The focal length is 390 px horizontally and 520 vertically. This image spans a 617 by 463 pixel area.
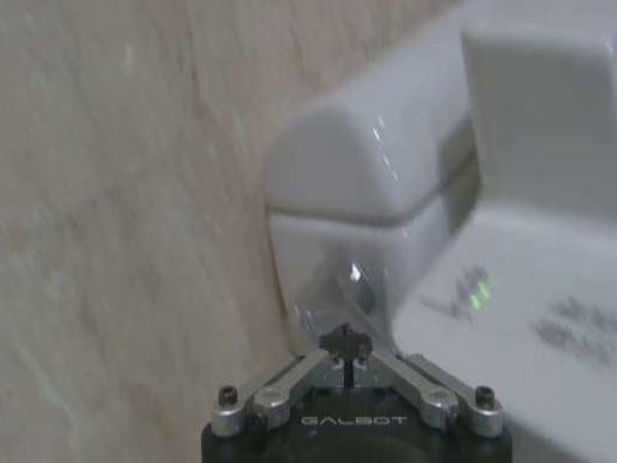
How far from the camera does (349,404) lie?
135 millimetres

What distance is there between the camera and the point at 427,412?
0.397 ft

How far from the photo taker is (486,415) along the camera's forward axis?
0.115 m

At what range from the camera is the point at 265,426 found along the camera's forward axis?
12.3 cm

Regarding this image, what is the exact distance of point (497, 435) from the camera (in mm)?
117

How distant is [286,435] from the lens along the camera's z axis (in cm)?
12.2

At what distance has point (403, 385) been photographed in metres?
0.135

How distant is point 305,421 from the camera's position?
0.417 feet

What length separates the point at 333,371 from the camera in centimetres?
15.4
